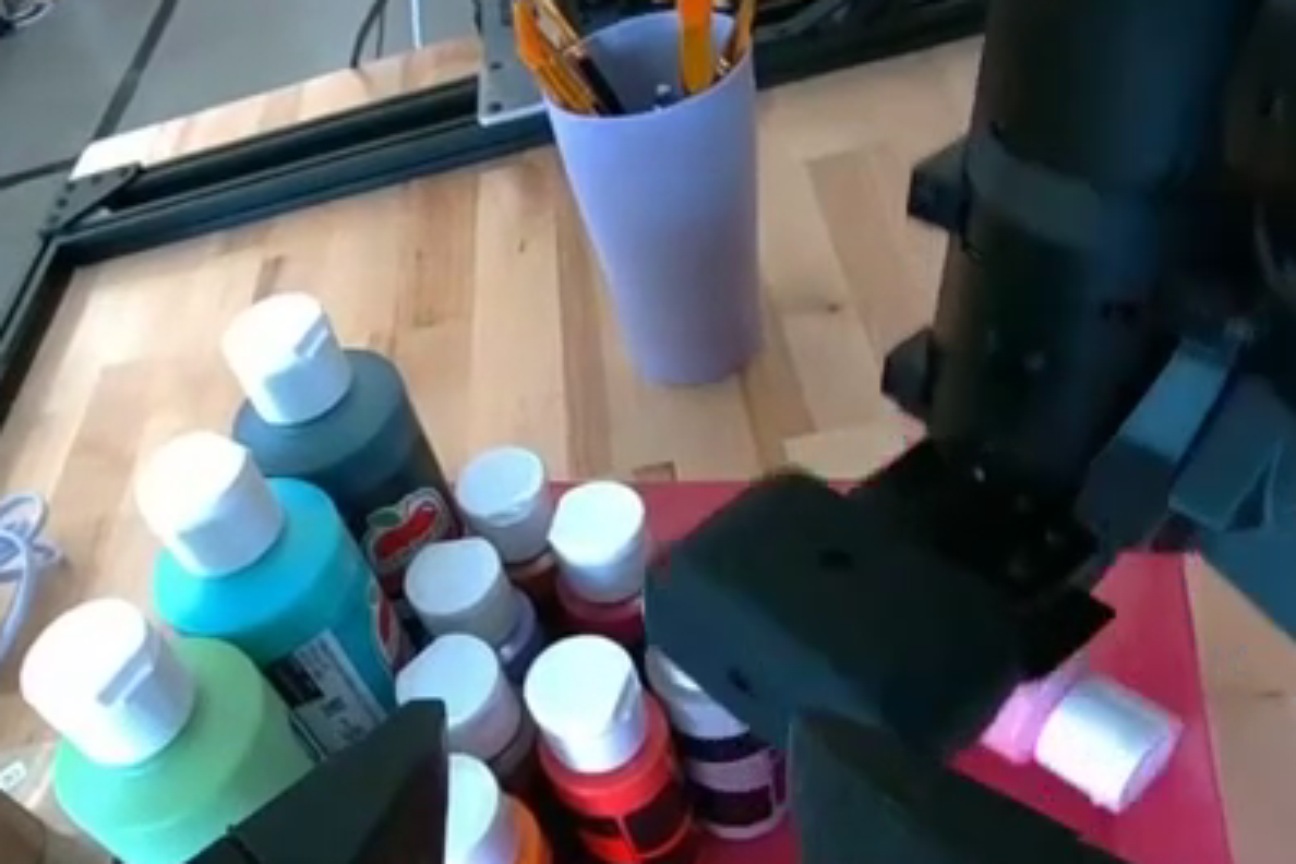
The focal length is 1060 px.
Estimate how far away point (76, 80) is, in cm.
341.4
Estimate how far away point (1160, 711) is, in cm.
24.5
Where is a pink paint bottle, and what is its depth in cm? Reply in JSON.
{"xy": [1078, 728], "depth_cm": 24.8}
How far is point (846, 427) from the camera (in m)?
0.42
